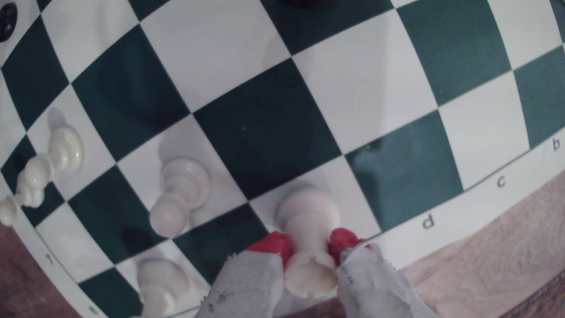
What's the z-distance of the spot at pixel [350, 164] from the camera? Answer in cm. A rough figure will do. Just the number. 12
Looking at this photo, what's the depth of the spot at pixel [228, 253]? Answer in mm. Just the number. 135
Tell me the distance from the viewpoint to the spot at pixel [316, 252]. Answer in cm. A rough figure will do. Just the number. 10
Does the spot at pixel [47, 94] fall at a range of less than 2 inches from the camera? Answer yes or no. No
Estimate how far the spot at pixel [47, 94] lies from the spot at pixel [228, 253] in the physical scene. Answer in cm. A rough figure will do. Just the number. 10
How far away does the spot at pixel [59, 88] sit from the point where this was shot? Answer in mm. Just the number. 101
